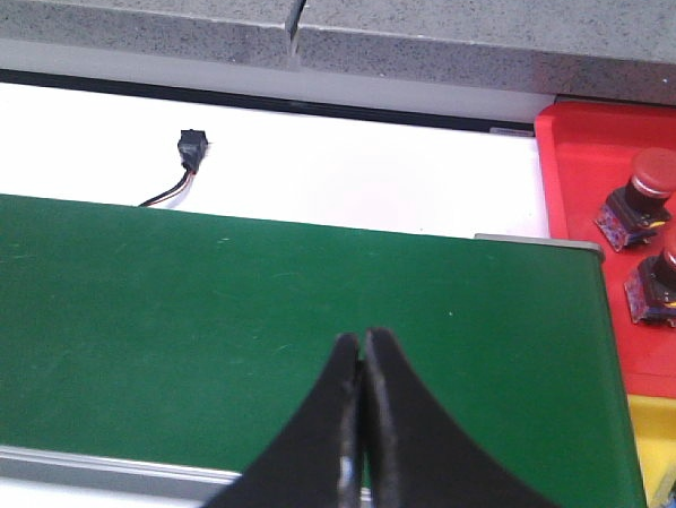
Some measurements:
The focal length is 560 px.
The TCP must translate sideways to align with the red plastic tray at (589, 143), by 0.19 meters right.
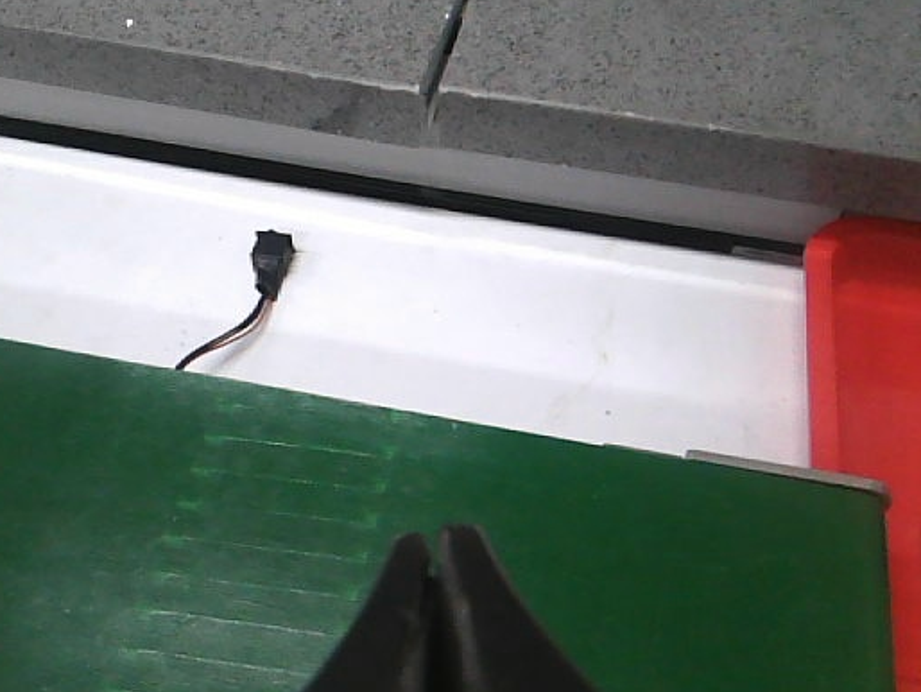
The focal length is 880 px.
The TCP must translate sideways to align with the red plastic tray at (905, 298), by 0.25 meters right.
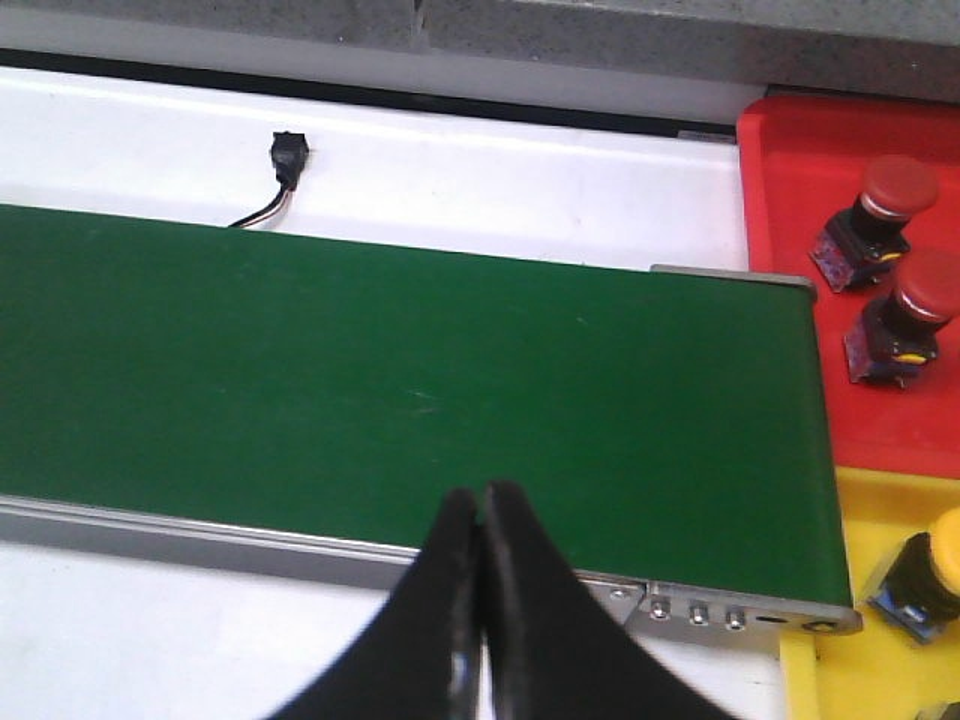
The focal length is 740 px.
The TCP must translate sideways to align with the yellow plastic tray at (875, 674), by 0.17 meters right.
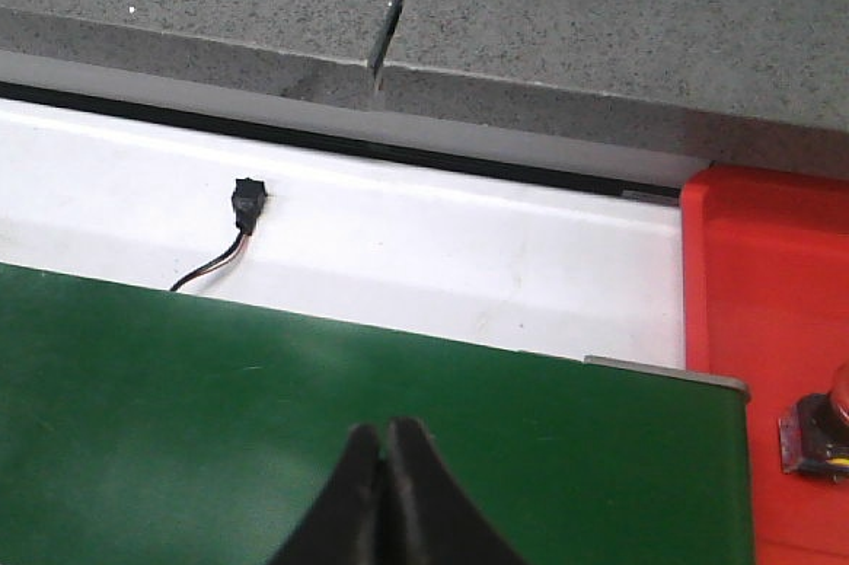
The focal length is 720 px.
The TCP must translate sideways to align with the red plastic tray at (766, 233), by 0.25 meters right.
